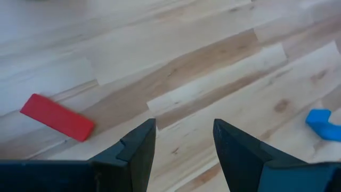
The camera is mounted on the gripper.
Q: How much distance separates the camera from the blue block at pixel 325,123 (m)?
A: 0.307 meters
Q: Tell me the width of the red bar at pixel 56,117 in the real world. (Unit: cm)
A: 2.7 centimeters
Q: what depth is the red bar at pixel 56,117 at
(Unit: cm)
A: 19.8 centimeters
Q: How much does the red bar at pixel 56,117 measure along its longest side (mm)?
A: 78 millimeters
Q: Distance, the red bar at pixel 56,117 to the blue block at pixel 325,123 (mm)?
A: 425 millimeters
